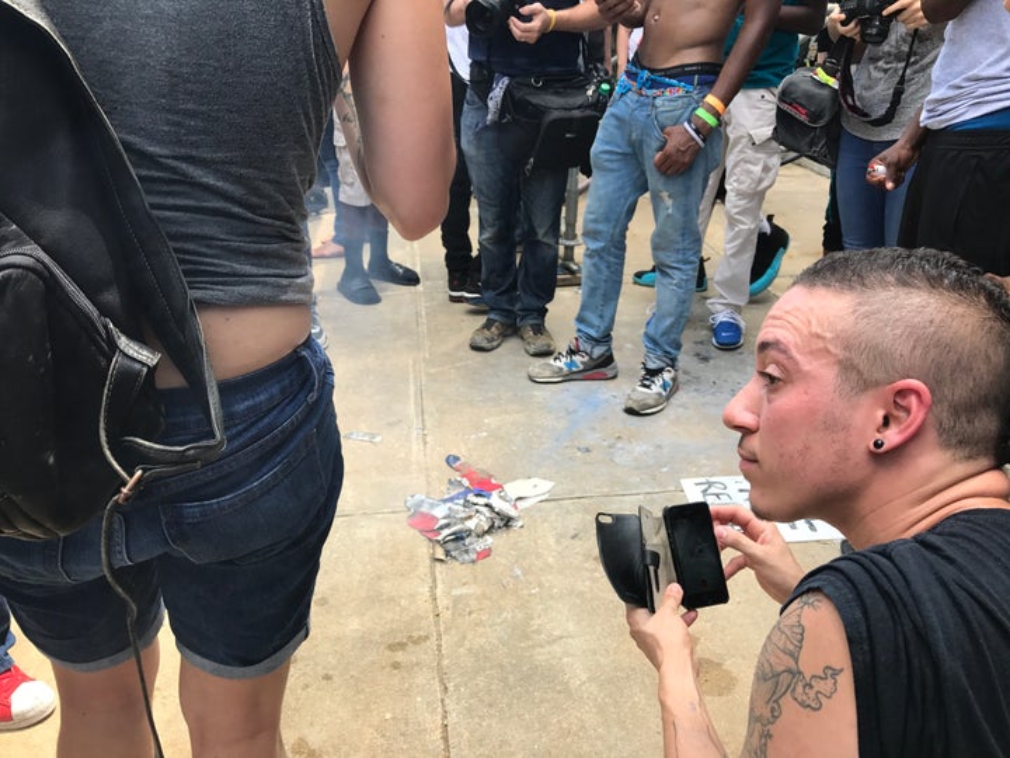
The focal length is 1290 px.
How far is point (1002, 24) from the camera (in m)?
2.627
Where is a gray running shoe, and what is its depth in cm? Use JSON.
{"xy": [573, 367], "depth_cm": 361.4}
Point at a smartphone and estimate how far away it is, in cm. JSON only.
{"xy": [696, 555], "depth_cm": 202.6}
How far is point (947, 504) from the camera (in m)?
1.869
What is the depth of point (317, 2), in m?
1.790
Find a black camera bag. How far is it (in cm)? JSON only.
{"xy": [560, 115], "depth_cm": 350.0}
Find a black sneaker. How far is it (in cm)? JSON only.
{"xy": [768, 257], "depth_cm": 420.7}
